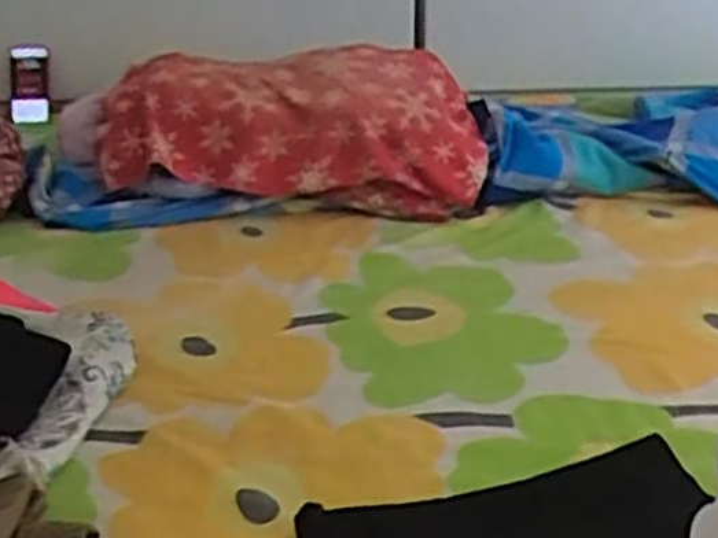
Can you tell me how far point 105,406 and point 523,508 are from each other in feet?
1.474

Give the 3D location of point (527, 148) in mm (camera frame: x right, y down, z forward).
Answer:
(275, -196, 1595)

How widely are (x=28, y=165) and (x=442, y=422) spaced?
2.974 ft

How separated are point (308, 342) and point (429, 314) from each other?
6.39 inches

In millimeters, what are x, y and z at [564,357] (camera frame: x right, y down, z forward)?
(235, 101, 1117)

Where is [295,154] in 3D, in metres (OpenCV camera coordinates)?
(-0.097, -0.176, 1.499)

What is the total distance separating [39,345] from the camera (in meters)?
1.065

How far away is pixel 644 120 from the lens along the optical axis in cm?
177.1

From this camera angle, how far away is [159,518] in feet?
2.825

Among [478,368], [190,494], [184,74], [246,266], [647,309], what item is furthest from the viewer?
[184,74]

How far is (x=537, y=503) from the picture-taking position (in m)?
0.840

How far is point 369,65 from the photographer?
1.539m

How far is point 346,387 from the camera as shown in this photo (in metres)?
1.066

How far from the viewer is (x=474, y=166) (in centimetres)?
152.9

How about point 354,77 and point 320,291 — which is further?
point 354,77

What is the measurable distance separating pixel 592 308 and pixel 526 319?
0.092 metres

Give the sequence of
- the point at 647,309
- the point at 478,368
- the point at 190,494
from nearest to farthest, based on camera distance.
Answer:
the point at 190,494
the point at 478,368
the point at 647,309

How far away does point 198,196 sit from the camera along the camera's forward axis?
1511 millimetres

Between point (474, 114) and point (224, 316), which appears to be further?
point (474, 114)

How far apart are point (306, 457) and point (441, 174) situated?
0.682 meters

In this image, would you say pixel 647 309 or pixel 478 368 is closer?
pixel 478 368

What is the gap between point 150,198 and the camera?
152.4 cm

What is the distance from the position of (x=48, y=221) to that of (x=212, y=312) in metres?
0.435
